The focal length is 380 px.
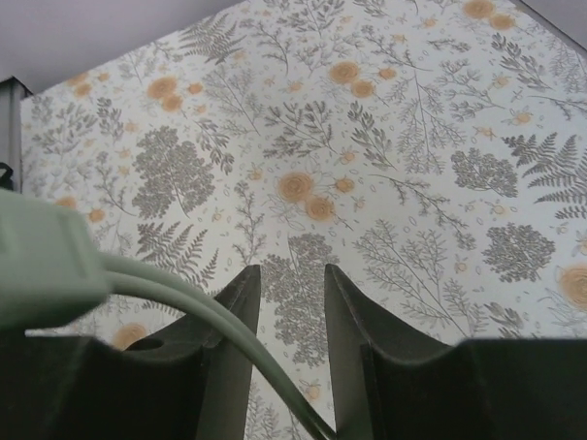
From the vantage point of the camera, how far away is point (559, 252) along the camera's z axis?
0.342 metres

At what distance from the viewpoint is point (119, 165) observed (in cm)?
50.2

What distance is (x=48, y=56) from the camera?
2.046 ft

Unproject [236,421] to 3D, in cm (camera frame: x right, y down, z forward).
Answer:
(-1.4, 4.8, 9.0)

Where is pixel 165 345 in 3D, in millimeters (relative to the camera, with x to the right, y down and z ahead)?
(-24, 24, 72)

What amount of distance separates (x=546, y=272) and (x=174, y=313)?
1.166 feet

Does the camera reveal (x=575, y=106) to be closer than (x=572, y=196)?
No

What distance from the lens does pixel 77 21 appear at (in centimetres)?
59.4

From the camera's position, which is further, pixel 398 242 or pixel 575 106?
pixel 575 106

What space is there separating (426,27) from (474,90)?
0.424ft

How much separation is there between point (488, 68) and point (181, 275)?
1.420 ft

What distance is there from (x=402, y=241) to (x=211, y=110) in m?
0.310

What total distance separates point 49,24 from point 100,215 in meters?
0.347

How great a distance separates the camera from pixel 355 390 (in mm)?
72

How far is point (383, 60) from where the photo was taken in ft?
1.628

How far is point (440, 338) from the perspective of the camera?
0.328 m

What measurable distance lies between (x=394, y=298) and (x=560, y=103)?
291 millimetres

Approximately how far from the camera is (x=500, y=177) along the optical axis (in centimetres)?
38.7

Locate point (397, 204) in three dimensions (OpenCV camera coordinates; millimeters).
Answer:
(108, -17, 396)

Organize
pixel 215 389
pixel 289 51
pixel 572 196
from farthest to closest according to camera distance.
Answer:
pixel 289 51 → pixel 572 196 → pixel 215 389

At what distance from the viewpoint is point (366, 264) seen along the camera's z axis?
0.372 meters

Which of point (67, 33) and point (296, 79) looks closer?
point (296, 79)

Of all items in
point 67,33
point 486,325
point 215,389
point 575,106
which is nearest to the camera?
point 215,389
